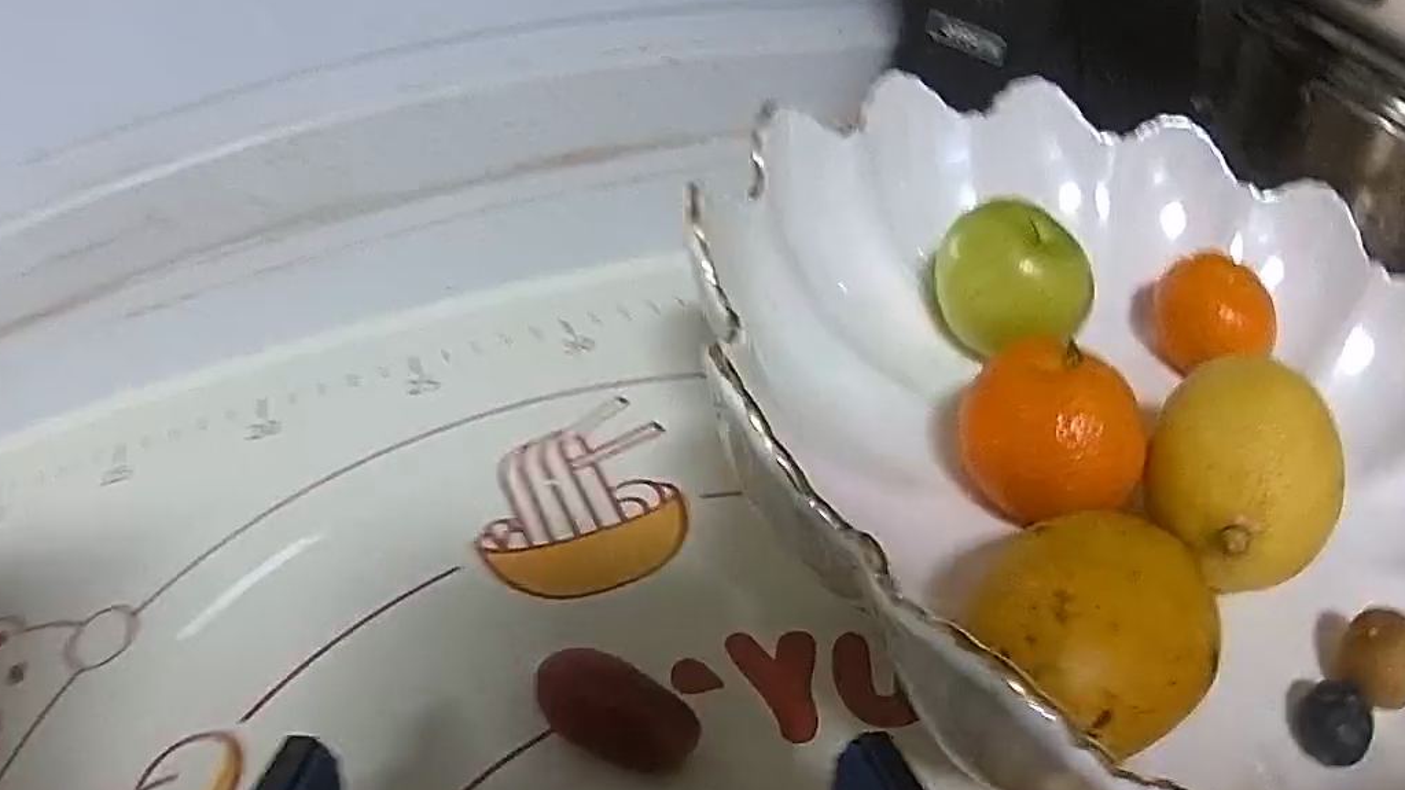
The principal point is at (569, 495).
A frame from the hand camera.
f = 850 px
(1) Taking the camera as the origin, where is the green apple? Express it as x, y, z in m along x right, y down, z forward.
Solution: [0.116, -0.066, 0.205]
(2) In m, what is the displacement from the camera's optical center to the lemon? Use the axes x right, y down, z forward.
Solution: [0.141, -0.011, 0.140]
